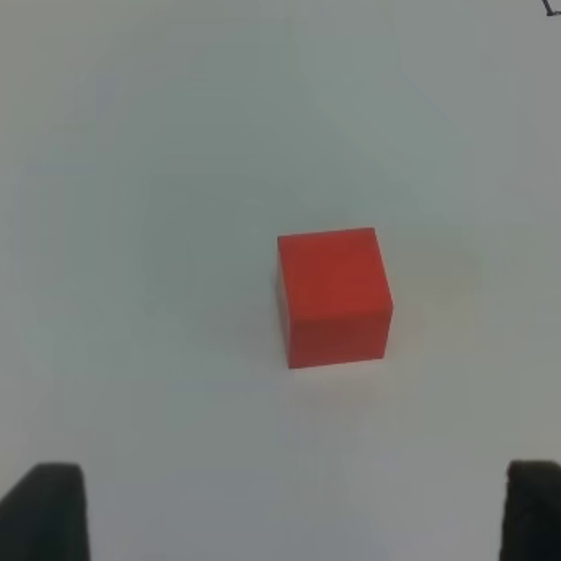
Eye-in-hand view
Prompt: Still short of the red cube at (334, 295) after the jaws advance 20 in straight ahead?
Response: No.

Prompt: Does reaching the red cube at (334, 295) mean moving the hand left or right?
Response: Right.

